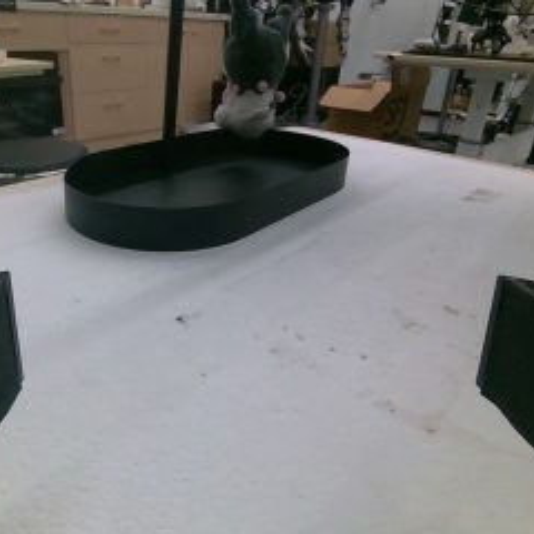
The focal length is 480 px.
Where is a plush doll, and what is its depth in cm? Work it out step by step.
Pixel: (256, 41)
Endpoints: (224, 64), (282, 73)
Apparent size = √((282 − 224)² + (73 − 64)²) = 59 px
Actual size ≈ 5.5 cm
Depth = focal length × actual size / apparent size = 480 × 5.5 / 59 = 44.7 cm
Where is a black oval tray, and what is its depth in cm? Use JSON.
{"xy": [181, 194], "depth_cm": 41.4}
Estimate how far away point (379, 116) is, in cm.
224.4
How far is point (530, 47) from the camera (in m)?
1.823
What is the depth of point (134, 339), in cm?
22.8
